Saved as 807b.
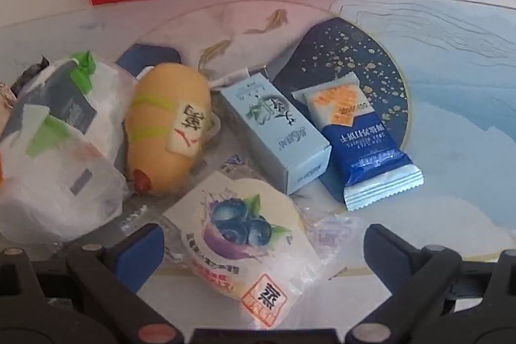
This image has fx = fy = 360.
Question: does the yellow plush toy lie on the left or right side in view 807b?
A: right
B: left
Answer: B

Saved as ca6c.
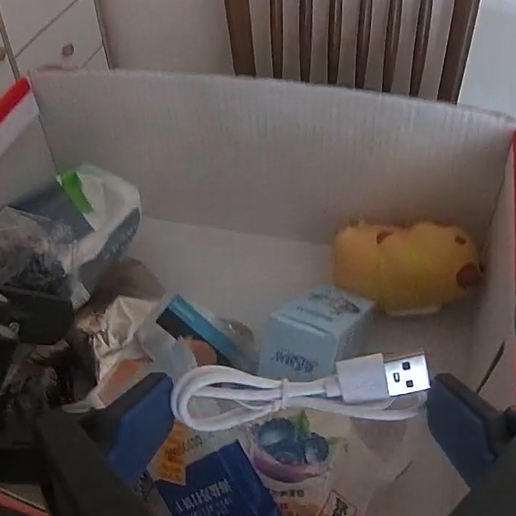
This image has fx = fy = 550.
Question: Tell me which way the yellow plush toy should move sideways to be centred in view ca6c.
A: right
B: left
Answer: B

